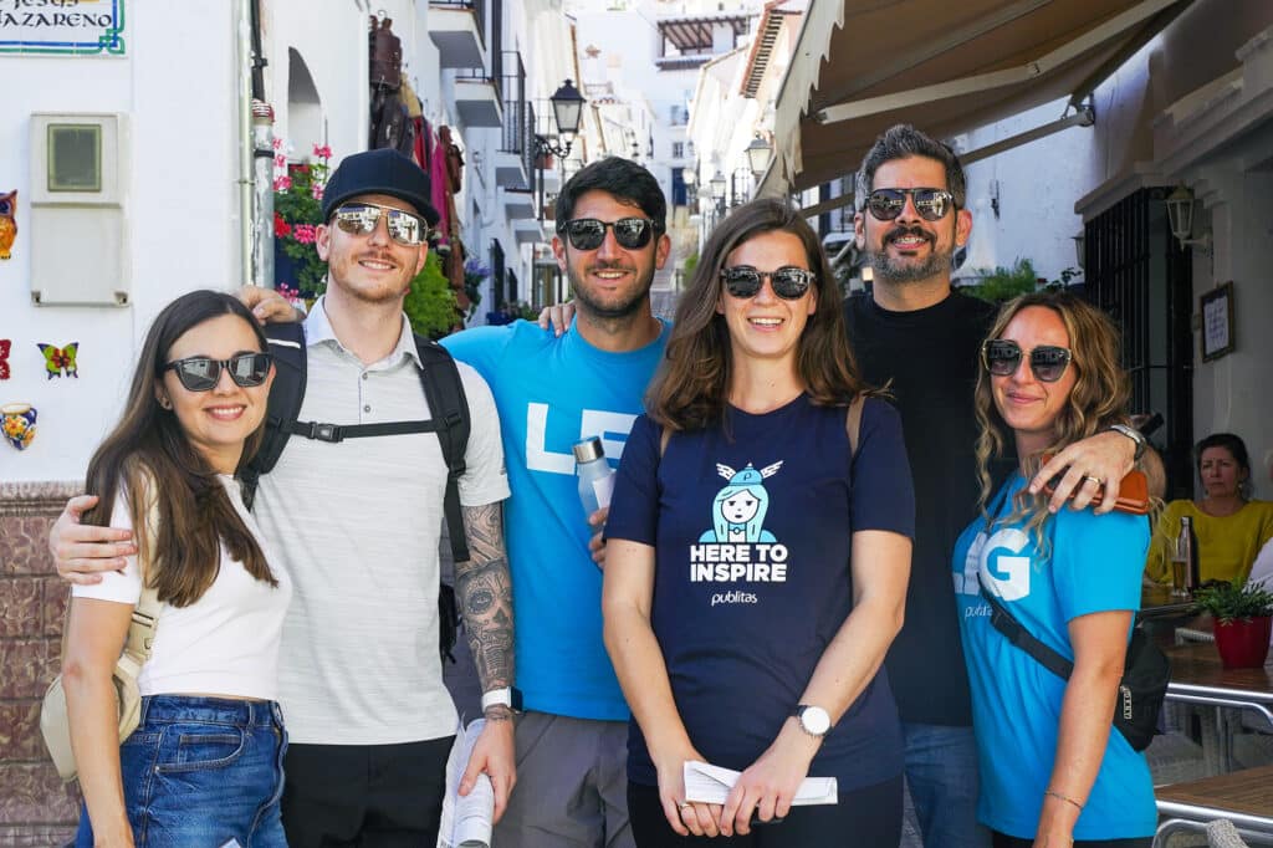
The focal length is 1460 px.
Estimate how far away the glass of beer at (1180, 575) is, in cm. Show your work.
Edges: (1179, 560), (1180, 596)
Actual size ≈ 16.4 cm
Apparent size = √((1180 − 1179)² + (596 − 560)²) = 36 px
Depth = focal length × actual size ÷ apparent size = 1460 × 16.4 ÷ 36 = 665.1 cm
